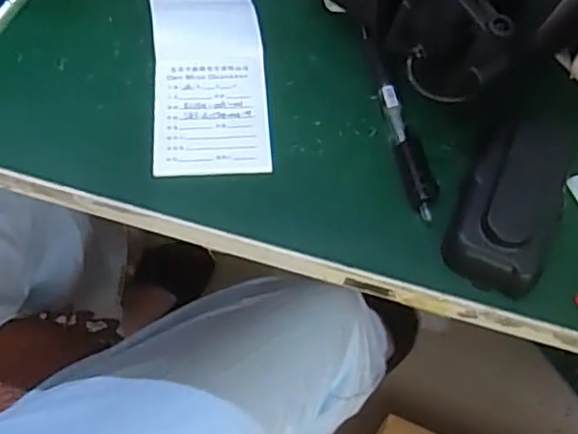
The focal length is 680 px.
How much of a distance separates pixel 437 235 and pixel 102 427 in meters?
0.26

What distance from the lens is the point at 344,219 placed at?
1.197 ft

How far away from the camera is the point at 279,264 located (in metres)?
0.37

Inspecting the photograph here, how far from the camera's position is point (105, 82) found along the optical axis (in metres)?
0.40

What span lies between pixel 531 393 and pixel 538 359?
5.6 centimetres

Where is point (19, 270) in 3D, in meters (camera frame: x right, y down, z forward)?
(-0.244, 0.048, 0.617)

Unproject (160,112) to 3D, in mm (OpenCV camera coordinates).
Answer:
(-74, -60, 392)

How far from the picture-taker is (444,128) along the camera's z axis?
40.0 centimetres

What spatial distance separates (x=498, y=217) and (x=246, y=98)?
160mm

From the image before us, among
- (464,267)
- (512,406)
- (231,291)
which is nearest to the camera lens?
(464,267)

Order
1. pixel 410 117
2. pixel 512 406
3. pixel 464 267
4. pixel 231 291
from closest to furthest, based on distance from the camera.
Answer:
pixel 464 267 → pixel 410 117 → pixel 231 291 → pixel 512 406

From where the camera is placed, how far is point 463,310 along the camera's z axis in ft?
1.15

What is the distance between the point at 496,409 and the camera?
1047mm

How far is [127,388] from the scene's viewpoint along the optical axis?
0.48m

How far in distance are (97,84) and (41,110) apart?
35 millimetres

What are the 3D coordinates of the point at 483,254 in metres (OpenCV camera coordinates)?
(0.099, 0.019, 0.343)

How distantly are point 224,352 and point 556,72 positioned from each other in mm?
299

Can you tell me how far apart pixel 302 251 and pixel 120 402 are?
20.2cm

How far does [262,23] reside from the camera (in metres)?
0.44

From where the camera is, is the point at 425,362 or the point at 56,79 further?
the point at 425,362

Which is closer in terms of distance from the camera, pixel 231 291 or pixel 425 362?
pixel 231 291

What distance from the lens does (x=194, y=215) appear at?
14.10 inches

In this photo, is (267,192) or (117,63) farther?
(117,63)
